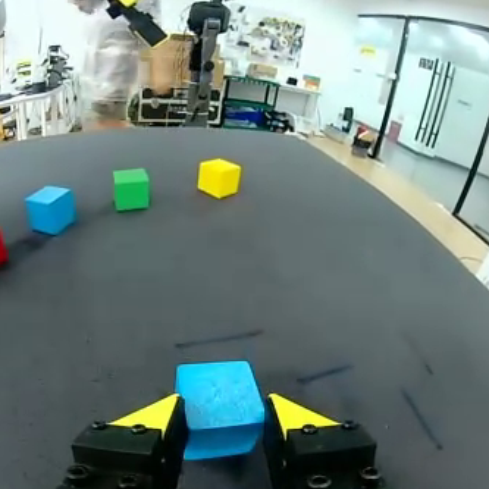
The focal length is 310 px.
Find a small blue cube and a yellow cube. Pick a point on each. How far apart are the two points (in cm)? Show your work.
Small blue cube: pixel (52, 207), depth ≈ 21.0 cm
Yellow cube: pixel (221, 178), depth ≈ 29.4 cm
Difference across the image ≈ 13.8 cm
Depth difference = 29.4 − 21.0 = 8.4 cm
Total distance = √(difference across the image² + depth difference²) = √(13.8² + 8.4²) = 16.2 cm
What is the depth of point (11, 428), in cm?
10.5
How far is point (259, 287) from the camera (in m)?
0.209
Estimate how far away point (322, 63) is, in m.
3.607
